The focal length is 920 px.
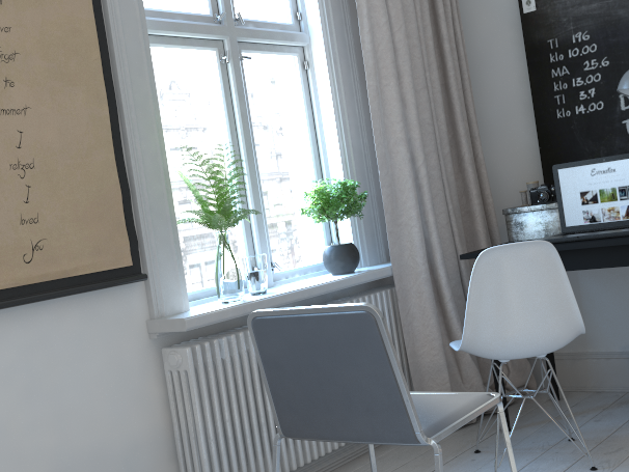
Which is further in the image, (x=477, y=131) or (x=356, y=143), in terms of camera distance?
(x=477, y=131)

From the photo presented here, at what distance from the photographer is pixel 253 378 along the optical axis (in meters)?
3.23

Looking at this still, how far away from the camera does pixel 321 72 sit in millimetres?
4023

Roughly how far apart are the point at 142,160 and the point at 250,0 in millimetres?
1096

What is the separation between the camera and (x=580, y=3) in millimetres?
4154

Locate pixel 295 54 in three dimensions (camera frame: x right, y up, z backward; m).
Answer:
(-0.08, 0.79, -4.00)

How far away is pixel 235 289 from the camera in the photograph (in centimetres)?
323

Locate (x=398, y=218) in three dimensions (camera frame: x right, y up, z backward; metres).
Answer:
(0.35, 0.08, -3.93)

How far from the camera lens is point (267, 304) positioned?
3249mm

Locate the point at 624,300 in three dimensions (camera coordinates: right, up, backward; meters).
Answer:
(1.41, -0.29, -4.25)

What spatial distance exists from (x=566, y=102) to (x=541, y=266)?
4.45 ft

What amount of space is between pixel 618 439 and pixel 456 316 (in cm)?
83

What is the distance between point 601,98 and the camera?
4.15m

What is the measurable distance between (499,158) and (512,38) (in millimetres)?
573

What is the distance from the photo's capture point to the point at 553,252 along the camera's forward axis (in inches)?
124

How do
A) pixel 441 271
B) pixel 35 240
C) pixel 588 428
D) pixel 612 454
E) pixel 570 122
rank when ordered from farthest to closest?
pixel 570 122 > pixel 441 271 > pixel 588 428 > pixel 612 454 > pixel 35 240

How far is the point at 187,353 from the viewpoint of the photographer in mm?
2982

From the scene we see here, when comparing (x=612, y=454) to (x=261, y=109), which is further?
(x=261, y=109)

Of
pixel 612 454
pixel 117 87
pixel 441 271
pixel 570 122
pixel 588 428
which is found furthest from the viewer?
pixel 570 122

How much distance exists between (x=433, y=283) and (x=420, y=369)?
1.25ft

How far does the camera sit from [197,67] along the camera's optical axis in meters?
3.54

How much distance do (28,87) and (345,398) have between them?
4.35 ft
